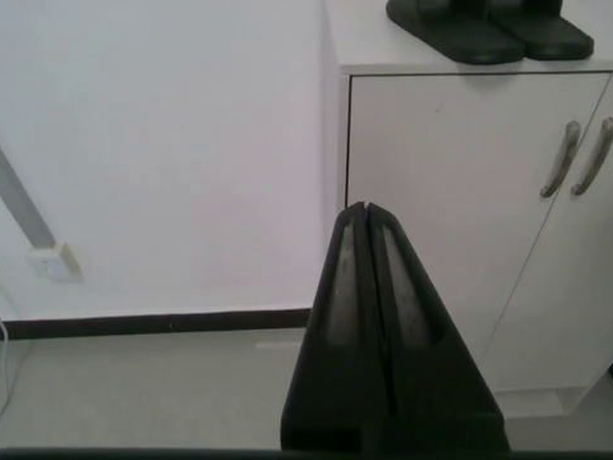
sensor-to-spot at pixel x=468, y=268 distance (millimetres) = 456
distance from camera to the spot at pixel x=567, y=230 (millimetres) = 425
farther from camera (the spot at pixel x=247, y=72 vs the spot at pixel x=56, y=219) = spot at pixel x=56, y=219
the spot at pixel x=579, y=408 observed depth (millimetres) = 751
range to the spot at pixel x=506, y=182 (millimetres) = 378
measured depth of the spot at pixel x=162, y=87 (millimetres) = 560
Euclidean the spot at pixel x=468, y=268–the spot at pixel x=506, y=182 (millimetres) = 118
